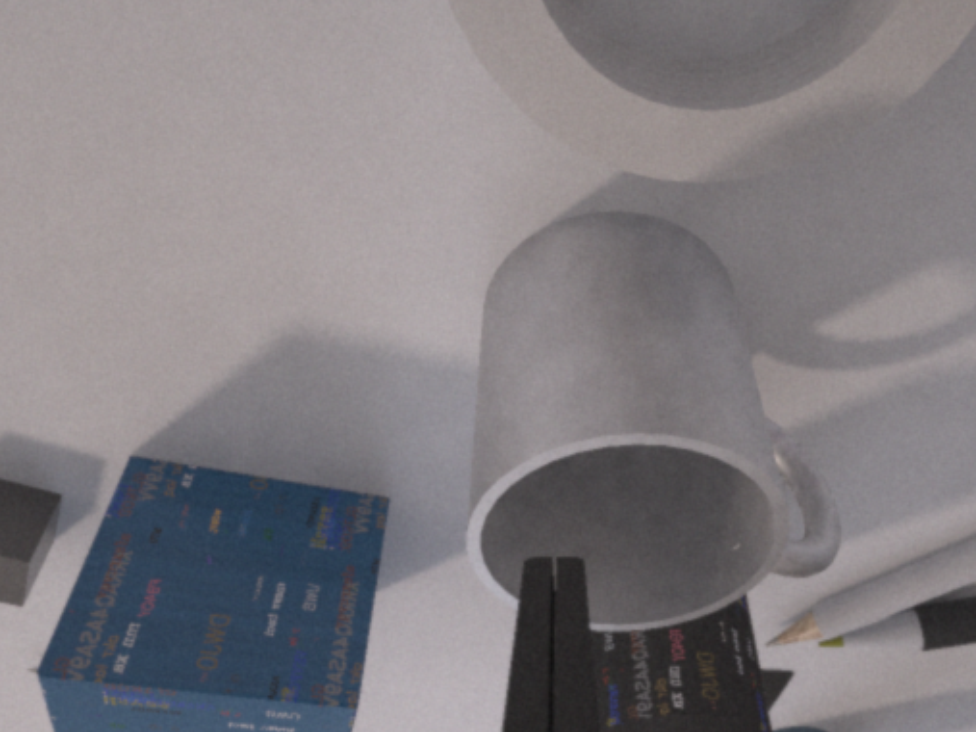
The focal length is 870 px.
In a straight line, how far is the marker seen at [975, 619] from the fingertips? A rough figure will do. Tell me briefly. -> Something like 11 inches.
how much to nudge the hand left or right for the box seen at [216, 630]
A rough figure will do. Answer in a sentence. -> I'd say 4 inches left.
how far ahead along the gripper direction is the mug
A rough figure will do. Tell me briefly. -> 2 inches from the fingertips.
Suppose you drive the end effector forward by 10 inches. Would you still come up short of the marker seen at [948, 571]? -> no
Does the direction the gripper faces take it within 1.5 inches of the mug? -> yes
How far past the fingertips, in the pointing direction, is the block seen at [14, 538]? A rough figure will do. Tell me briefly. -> 4 inches ahead.
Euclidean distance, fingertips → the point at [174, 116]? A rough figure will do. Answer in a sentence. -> The fingertips are 6 inches from the point at [174, 116].
